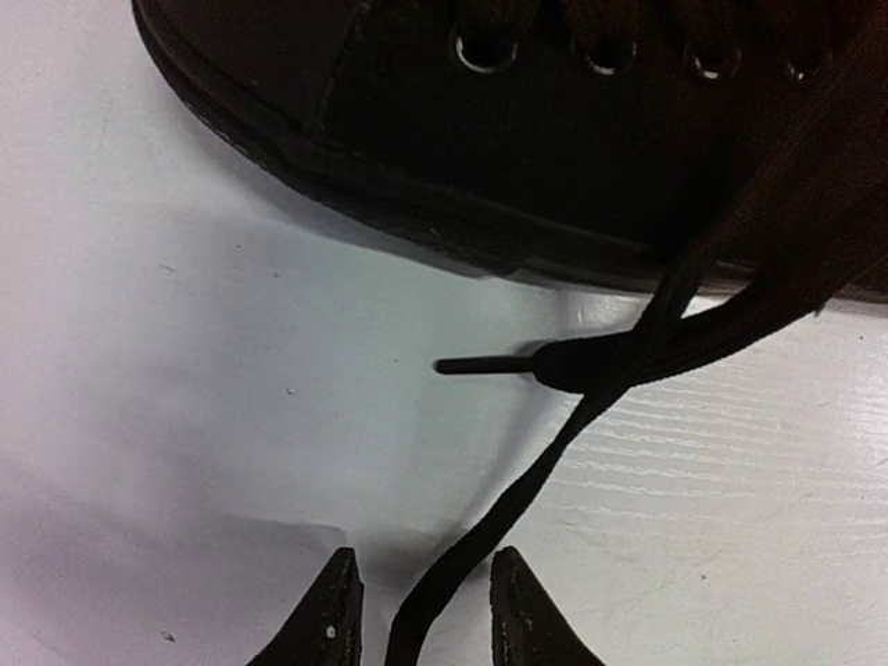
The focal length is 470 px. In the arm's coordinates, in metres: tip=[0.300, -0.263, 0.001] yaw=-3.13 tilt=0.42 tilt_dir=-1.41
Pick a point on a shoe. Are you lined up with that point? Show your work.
Shoe: at (676, 142)
Where the gripper would land: (435, 555)
Error right in the image ≈ 0.036 m
Error up in the image ≈ 0.079 m
Image right, in the arm's axes = (cos(yaw), sin(yaw)) = (cos(-3.13), sin(-3.13)) = (-1.000, -0.012)
Image up, in the arm's axes = (-sin(yaw), cos(yaw)) = (0.012, -1.000)
Move = error right · image right + error up · image up = 0.036 · (-1.000, -0.012) + 0.079 · (0.012, -1.000) = (-0.035, -0.079) m
New position = tip + move = (0.300, -0.263) + (-0.035, -0.079) = (0.265, -0.342) m
Length of the move = √((-0.035)² + (-0.079)²) = 0.086 m
Lined up (within 0.02 m)? 0.086 ≥ 0.02, so no
